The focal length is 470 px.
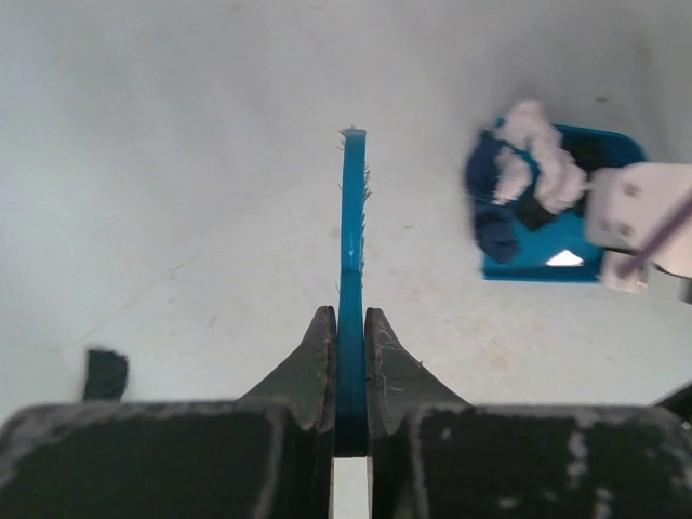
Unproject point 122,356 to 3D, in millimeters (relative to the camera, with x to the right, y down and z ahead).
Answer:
(-182, 79, 384)

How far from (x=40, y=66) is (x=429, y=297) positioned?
1.152 ft

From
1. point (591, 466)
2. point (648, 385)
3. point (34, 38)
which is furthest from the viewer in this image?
point (648, 385)

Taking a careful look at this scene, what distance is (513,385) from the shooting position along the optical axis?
38.9 centimetres

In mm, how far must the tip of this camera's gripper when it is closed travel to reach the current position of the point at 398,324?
240

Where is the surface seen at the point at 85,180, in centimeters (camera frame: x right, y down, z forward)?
(-20.3, -6.2, 36.9)

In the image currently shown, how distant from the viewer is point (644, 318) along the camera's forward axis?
1.255ft

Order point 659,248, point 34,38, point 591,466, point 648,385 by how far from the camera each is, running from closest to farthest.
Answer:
1. point 591,466
2. point 659,248
3. point 34,38
4. point 648,385

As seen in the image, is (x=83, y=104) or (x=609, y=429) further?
(x=83, y=104)

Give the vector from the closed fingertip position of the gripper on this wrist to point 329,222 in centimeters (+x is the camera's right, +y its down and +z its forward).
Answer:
(-1.7, -4.8, 22.4)

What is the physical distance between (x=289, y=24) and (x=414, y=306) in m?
0.24

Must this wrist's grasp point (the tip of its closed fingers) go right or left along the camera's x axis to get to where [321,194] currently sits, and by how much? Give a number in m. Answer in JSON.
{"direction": "left", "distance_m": 0.023}

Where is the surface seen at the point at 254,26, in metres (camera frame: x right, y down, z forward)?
(-0.069, -0.178, 0.357)

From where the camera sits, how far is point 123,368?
1.260ft

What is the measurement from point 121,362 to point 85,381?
0.03 m

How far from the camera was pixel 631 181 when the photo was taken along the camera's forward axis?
0.23 meters

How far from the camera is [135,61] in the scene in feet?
1.18

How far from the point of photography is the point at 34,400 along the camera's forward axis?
0.39 meters

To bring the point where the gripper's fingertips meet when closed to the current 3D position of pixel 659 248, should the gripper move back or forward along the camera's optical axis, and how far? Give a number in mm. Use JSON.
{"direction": "forward", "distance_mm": 58}

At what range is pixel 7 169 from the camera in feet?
1.21

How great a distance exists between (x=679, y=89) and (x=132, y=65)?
1.417 ft

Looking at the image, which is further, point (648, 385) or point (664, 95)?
point (648, 385)

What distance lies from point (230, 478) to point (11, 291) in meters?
0.43

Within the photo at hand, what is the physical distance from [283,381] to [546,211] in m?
0.32

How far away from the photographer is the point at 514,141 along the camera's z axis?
362 mm

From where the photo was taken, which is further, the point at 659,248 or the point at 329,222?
the point at 329,222

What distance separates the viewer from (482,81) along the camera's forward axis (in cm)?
36.1
